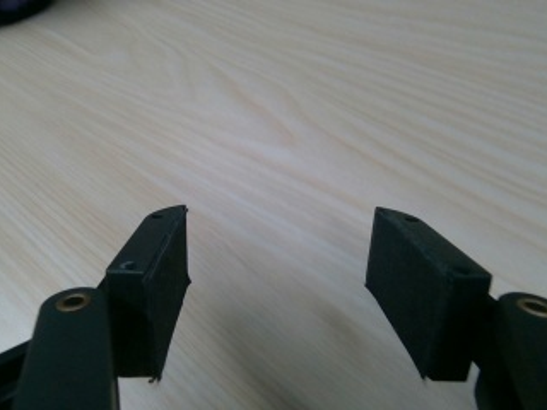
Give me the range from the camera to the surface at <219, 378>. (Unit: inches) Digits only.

4.4

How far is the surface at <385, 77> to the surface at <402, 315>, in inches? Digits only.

5.4

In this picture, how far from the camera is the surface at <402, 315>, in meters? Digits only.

0.085

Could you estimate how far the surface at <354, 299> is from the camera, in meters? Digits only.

0.125

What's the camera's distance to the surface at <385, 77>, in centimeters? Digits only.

18.8

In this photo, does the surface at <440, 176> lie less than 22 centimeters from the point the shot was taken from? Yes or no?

Yes.

